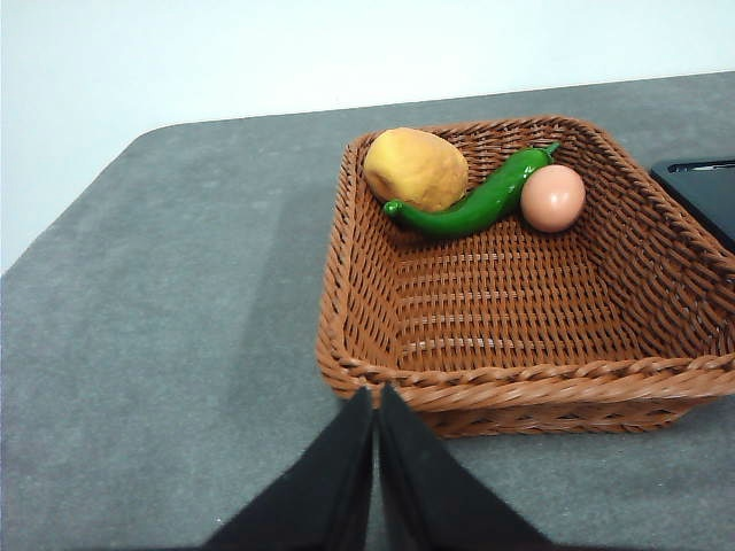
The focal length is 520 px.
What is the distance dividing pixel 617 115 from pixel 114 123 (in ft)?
2.044

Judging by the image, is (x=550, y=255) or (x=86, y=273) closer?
(x=550, y=255)

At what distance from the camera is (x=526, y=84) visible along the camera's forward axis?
0.697 metres

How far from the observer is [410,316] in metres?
0.316

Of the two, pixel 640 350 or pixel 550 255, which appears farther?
pixel 550 255

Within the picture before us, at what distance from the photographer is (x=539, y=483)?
230 millimetres

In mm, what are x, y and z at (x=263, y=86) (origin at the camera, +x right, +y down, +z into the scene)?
(-145, -245, 675)

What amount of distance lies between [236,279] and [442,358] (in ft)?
0.572

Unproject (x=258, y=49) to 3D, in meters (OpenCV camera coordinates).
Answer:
(-0.145, -0.281, 0.650)

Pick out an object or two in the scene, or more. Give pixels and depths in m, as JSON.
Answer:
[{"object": "wicker basket", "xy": [379, 288], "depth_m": 0.305}, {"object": "green pepper", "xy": [477, 206], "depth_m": 0.370}, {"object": "orange-brown oval fruit", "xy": [416, 169], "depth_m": 0.345}, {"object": "pinkish egg", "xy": [551, 199], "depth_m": 0.353}]

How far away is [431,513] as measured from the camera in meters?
0.073

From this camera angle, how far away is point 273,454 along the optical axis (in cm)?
25.3

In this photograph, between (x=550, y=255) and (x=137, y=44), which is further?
(x=137, y=44)

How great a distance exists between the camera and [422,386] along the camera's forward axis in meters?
0.200

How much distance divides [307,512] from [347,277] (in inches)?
7.57

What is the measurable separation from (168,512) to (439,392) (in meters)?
0.135

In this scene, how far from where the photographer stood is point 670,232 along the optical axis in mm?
282

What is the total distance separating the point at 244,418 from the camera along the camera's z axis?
0.895 feet
